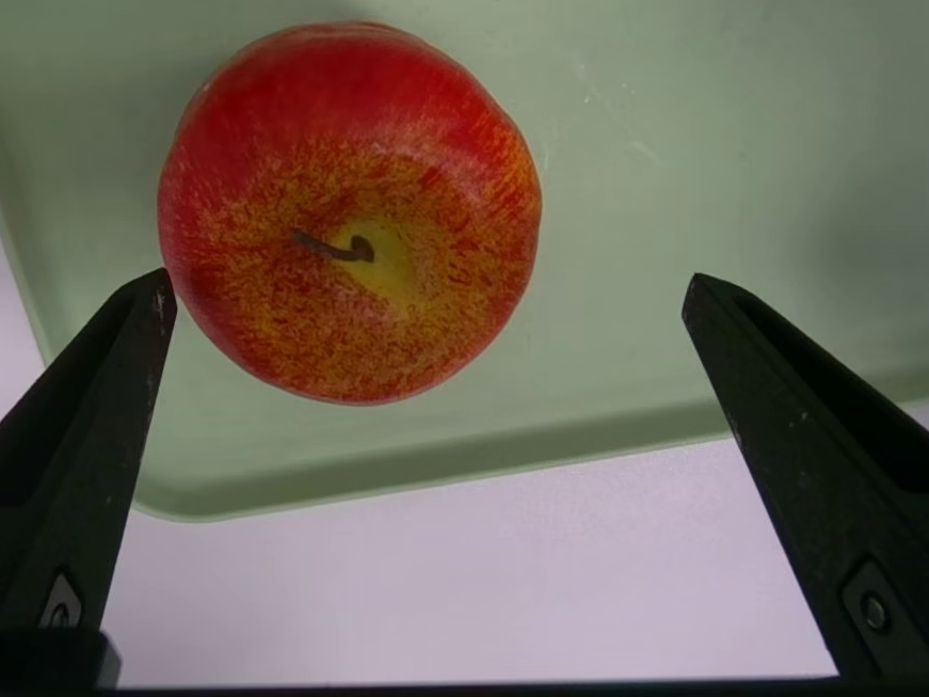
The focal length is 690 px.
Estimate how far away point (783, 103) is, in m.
0.19
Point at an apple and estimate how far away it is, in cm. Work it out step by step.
Position in the image: (349, 196)
Opposite edges: (210, 77), (482, 348)
Size in the image = √((482 - 210)² + (348 - 77)²) = 384 px
Actual size ≈ 7.3 cm
Depth = focal length · actual size / size in the image = 690 · 7.3 / 384 = 13.1 cm
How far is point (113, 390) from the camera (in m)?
0.09
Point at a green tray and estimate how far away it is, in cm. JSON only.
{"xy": [780, 90], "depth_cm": 18.9}
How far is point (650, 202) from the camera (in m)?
0.20
